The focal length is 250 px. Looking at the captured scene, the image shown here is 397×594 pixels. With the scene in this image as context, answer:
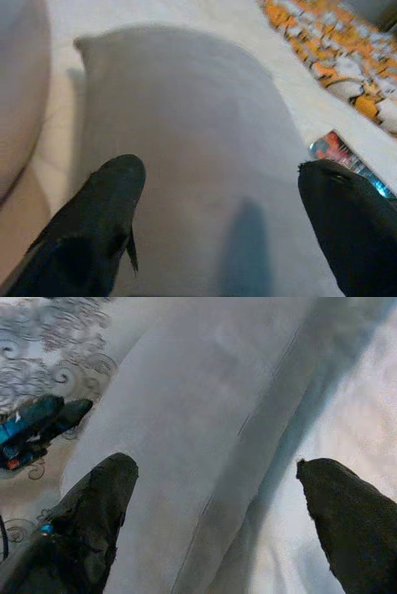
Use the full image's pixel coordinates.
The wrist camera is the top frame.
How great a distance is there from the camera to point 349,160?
18.13 inches

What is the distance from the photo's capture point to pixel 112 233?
0.221 feet

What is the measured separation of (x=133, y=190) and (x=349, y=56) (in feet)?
2.973

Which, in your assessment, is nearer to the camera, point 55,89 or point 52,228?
point 52,228

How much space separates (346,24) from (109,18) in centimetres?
93.4

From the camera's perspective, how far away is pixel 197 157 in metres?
0.161

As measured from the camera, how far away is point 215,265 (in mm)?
118

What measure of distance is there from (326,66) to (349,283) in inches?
28.23

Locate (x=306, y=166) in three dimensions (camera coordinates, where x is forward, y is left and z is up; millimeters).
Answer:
(102, -43, -6)

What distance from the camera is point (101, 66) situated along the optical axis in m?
0.270

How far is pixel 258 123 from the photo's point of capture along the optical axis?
0.675ft

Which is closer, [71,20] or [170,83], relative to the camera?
[170,83]

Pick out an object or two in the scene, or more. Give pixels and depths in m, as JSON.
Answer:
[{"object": "pillow", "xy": [198, 143], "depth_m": 0.171}]

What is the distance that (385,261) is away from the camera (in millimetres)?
62

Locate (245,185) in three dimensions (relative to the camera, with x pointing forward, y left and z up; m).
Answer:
(0.150, -0.027, -0.021)

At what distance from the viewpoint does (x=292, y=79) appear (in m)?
0.599

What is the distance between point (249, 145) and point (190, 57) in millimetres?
123

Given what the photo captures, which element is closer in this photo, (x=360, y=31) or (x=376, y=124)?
(x=376, y=124)
